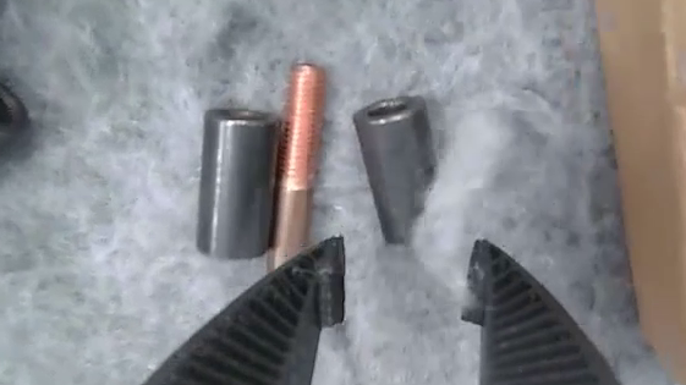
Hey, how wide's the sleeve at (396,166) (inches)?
0.7 inches

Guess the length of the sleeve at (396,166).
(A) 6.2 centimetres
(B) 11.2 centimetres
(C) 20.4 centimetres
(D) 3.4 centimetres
(D) 3.4 centimetres

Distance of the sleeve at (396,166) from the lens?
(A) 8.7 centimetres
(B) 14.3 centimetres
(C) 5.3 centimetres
(B) 14.3 centimetres

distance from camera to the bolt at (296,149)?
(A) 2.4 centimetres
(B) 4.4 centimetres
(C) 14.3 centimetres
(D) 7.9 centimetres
(C) 14.3 centimetres

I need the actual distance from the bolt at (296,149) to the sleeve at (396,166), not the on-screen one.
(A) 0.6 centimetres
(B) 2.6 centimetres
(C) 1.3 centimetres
(B) 2.6 centimetres

